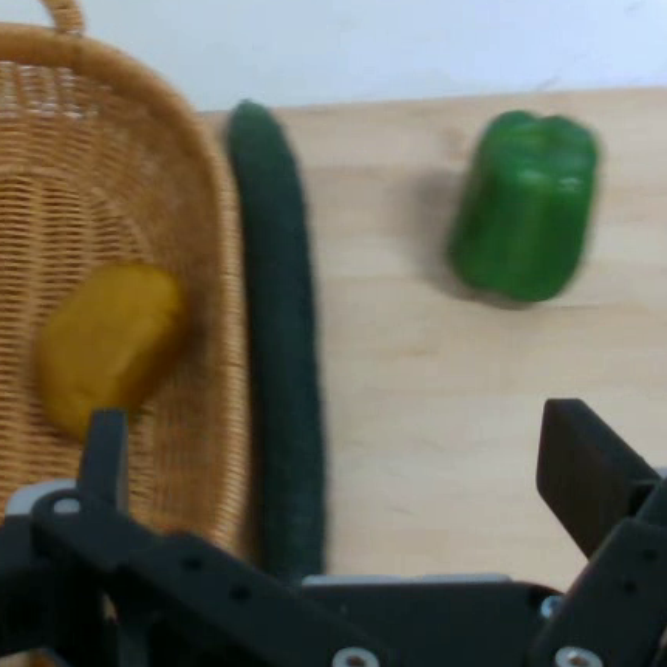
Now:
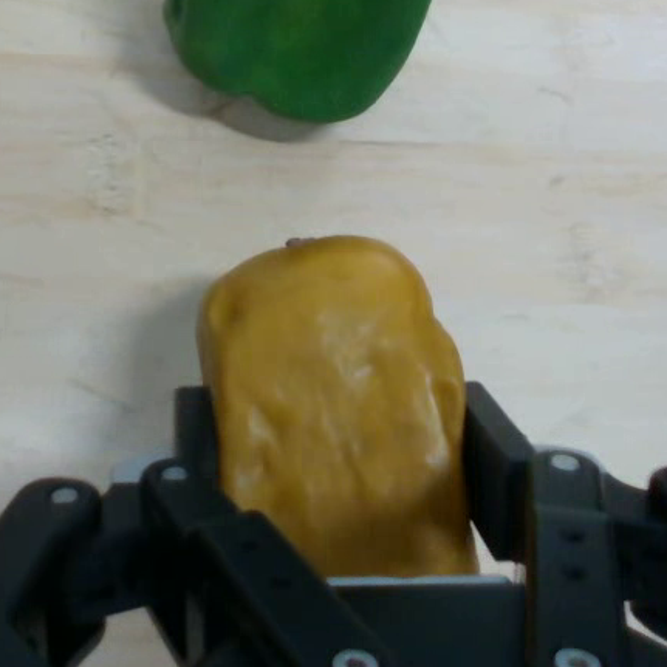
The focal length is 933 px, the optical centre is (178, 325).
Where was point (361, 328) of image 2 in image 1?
hidden
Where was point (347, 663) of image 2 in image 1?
on the gripper
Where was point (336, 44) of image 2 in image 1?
[540, 269]
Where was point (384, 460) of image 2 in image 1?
hidden
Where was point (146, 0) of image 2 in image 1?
[431, 240]
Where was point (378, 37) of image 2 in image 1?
[562, 265]
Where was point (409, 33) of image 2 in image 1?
[578, 262]
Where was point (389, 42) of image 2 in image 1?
[568, 267]
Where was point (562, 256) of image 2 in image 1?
out of view
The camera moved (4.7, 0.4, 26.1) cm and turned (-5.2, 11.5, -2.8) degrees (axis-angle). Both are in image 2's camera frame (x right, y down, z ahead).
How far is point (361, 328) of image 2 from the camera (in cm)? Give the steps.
In image 1: hidden, so can't triangulate
Depth by eye ≈ 18.0 cm
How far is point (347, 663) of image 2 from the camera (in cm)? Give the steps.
In image 1: it moves with the camera, so can't triangulate
Depth by eye ≈ 9.4 cm
